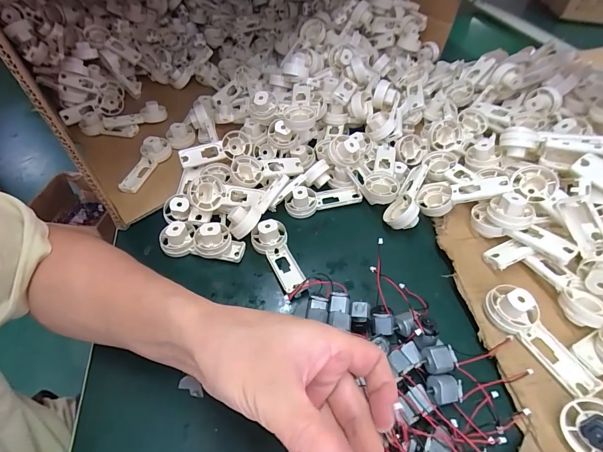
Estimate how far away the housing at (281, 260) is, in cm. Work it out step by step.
Edge pixels: (258, 222), (301, 283)
Physical size ~ 8.0 cm
Apparent size = sqrt((301 - 258)**2 + (283 - 222)**2) = 75 px
Focal length ~ 340 px
Depth = focal length * physical size / apparent size = 340 * 8.0 / 75 = 36.3 cm
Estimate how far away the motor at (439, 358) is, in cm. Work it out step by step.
Edge pixels: (423, 360), (457, 360)
Physical size ~ 2.6 cm
Apparent size = 457 - 423 = 34 px
Depth = focal length * physical size / apparent size = 340 * 2.6 / 34 = 26.0 cm
